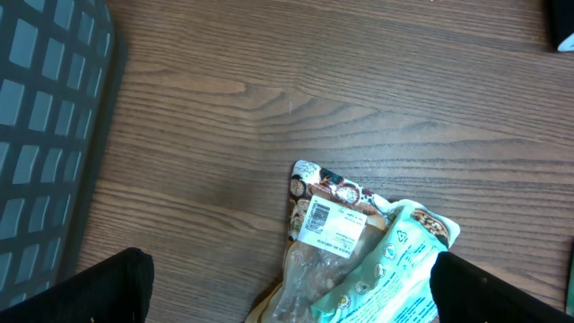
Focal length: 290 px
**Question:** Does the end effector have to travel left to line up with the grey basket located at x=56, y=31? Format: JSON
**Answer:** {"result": true}

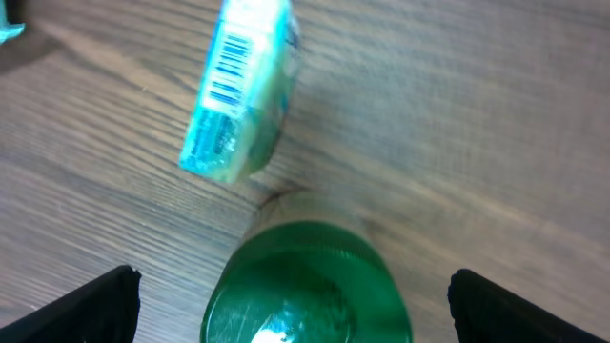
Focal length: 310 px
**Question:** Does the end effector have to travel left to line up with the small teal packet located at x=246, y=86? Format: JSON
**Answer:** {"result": true}

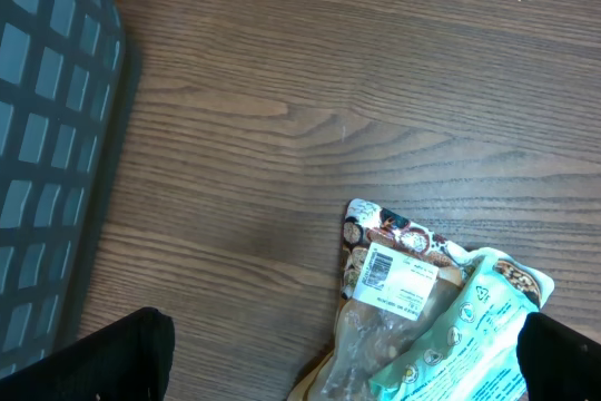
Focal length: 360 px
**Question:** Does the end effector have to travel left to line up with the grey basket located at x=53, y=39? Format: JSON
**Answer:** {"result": true}

